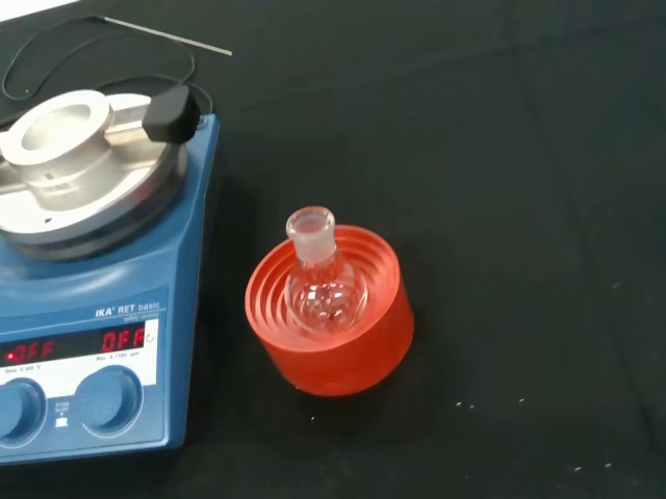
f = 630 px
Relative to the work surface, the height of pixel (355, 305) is 1.4 inches.
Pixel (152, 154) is 3.5 inches above the work surface.
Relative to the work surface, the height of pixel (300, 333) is 1.2 inches.
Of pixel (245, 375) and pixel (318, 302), pixel (245, 375) is lower.
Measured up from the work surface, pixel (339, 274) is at 2.2 inches.
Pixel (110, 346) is 1.7 inches above the work surface.
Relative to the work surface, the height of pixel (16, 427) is 1.5 inches.
